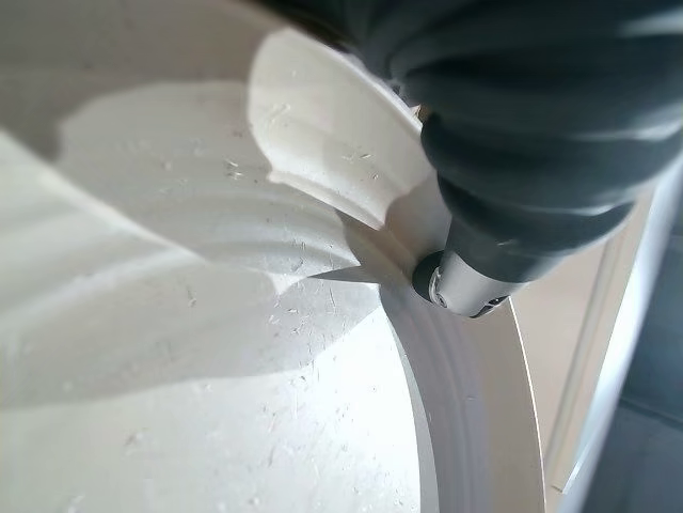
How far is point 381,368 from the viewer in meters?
0.115

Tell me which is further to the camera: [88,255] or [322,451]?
[322,451]

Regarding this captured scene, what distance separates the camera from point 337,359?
10.5cm

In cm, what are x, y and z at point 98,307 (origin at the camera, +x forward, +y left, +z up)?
(6.7, 5.0, -0.6)

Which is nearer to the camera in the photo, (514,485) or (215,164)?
(215,164)

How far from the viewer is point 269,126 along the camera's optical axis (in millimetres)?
73

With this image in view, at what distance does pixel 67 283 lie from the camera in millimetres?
63

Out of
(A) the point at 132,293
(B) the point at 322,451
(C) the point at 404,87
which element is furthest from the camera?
(B) the point at 322,451

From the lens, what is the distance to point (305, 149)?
0.080m

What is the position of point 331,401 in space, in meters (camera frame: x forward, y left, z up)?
(0.103, 0.006, -0.039)

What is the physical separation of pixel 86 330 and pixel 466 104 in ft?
0.256

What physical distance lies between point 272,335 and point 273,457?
0.033 m

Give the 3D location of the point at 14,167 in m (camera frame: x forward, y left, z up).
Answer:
(0.055, 0.056, 0.018)

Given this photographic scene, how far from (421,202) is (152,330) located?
0.250 ft

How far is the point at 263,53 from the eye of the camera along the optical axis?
0.061m

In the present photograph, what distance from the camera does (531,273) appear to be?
0.223 ft

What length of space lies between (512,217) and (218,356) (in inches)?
2.84

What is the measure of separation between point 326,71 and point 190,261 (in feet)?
0.169

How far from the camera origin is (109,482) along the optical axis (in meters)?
0.066

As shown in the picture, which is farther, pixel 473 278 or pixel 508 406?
pixel 508 406

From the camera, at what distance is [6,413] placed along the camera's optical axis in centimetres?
5.6

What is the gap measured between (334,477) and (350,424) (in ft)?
0.050

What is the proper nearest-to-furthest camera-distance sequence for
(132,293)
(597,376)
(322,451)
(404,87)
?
(404,87), (132,293), (322,451), (597,376)
